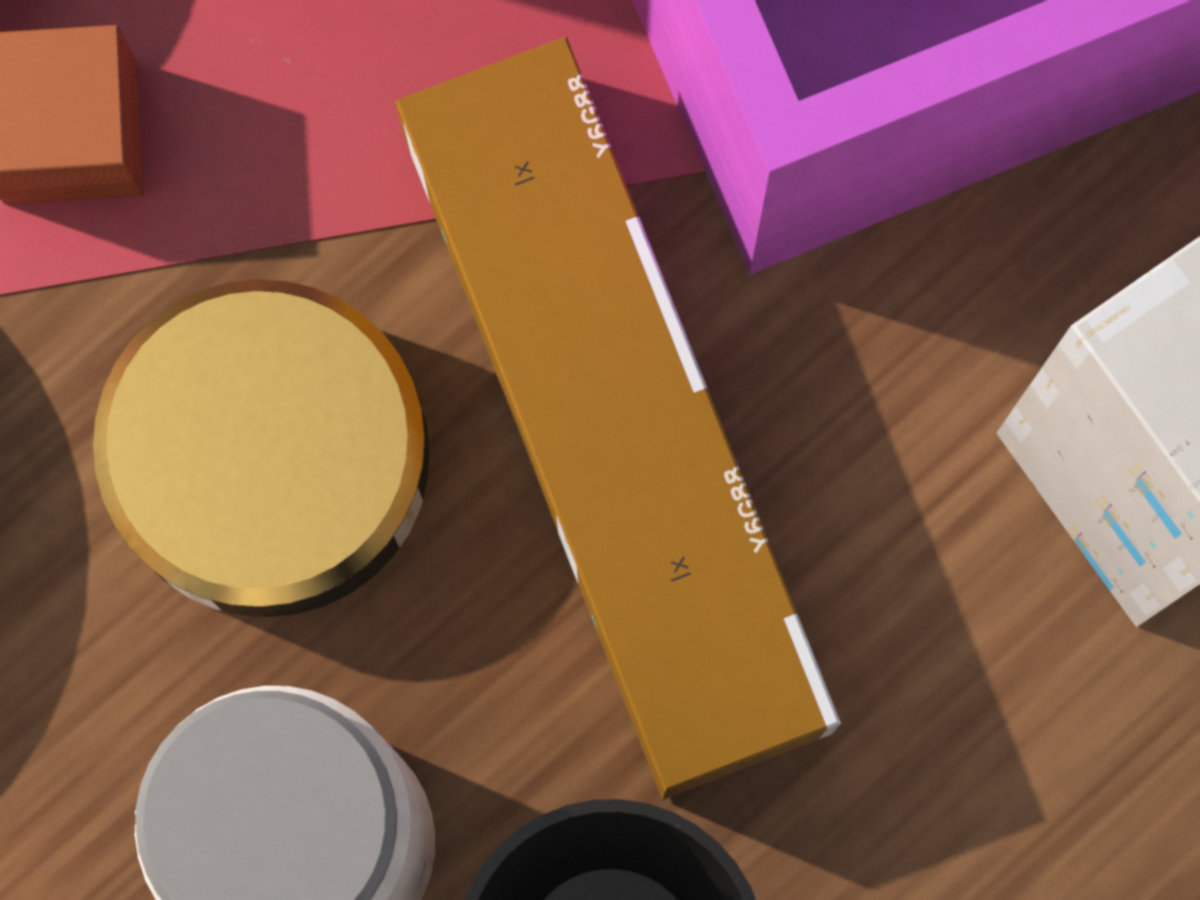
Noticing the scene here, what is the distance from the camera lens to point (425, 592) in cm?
91.8

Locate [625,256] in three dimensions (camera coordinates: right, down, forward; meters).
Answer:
(0.007, -0.050, 0.890)

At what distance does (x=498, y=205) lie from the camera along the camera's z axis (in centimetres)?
89.3

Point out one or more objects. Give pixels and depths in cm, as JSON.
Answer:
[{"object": "can", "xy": [262, 448], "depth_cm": 88.8}]

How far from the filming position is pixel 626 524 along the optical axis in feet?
2.887

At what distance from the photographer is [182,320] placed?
2.931ft

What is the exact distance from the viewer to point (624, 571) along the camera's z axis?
878 millimetres

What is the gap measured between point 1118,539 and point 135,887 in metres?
0.270

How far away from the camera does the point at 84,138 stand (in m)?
0.897

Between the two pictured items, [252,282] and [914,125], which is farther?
[252,282]

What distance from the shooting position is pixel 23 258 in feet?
3.054

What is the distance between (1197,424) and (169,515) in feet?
0.885

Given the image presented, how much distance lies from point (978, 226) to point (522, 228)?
128mm

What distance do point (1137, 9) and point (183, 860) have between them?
296 millimetres

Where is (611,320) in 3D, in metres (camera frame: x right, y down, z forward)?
(0.003, -0.033, 0.888)

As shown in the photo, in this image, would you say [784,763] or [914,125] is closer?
[914,125]

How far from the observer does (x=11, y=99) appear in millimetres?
899
